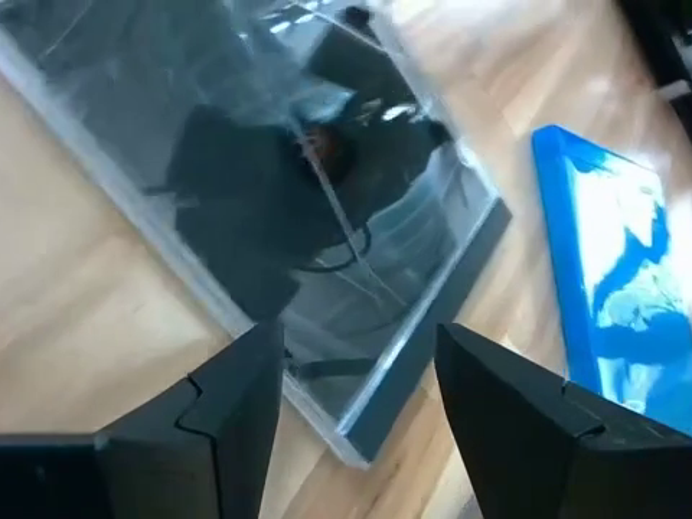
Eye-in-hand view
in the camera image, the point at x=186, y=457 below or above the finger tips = below
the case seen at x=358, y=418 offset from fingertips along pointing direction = 2.2 centimeters
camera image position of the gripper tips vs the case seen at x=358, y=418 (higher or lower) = higher
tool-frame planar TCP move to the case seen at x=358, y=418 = 0.0 centimeters to the left, then 3.8 centimeters down
